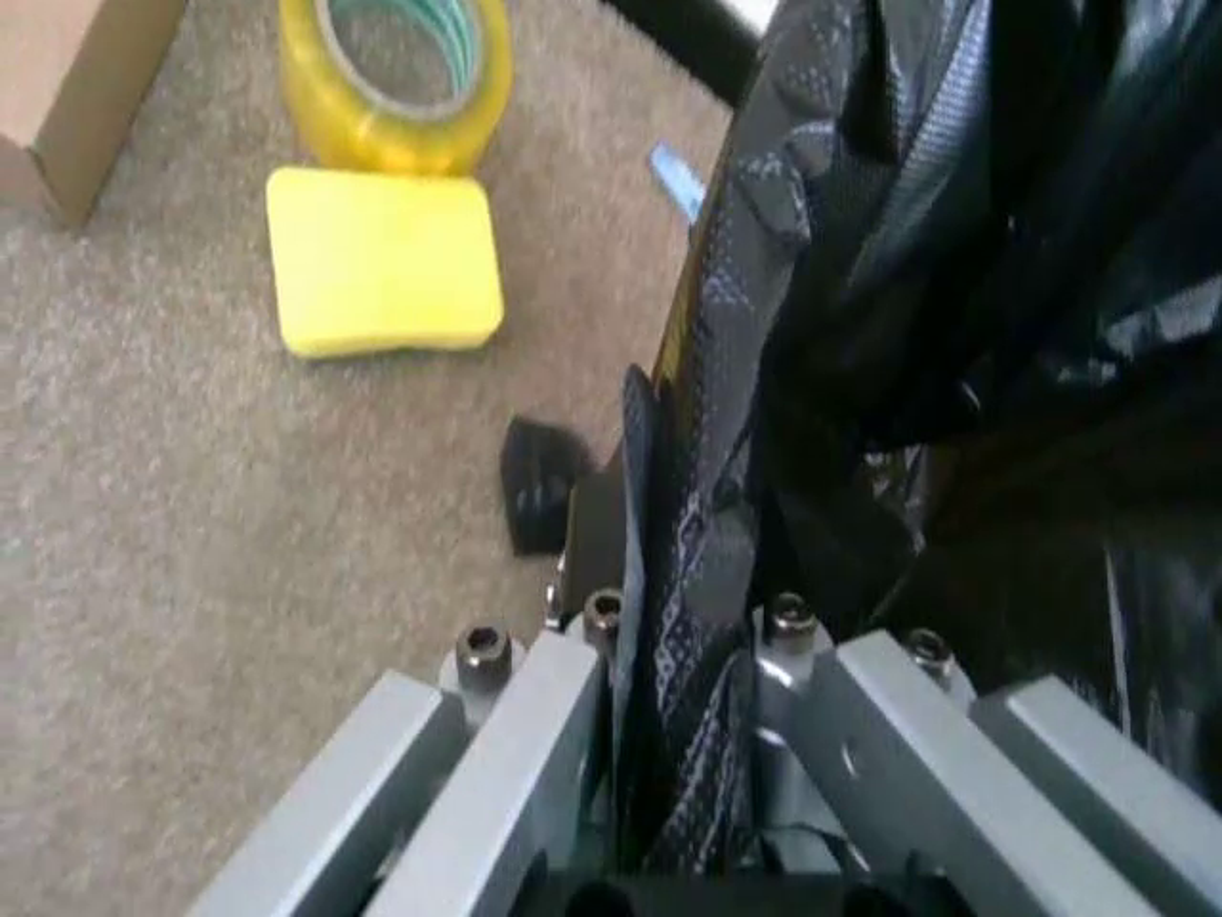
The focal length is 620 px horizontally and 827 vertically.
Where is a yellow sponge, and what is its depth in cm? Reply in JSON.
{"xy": [384, 258], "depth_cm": 31.9}
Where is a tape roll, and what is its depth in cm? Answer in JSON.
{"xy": [358, 128], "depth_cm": 31.2}
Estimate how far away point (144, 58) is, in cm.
28.7
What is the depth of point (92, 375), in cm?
27.1
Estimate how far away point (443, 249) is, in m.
0.34
